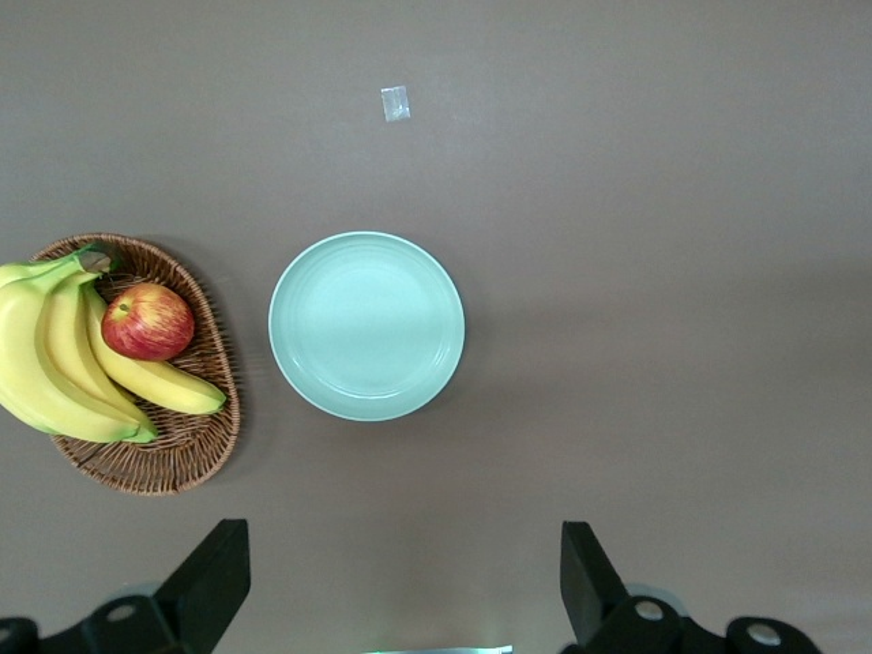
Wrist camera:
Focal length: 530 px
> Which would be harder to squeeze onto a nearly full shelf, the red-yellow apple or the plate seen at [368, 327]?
The plate
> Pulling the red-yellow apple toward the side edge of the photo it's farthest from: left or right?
Right
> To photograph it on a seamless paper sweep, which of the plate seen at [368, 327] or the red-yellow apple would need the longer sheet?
The plate
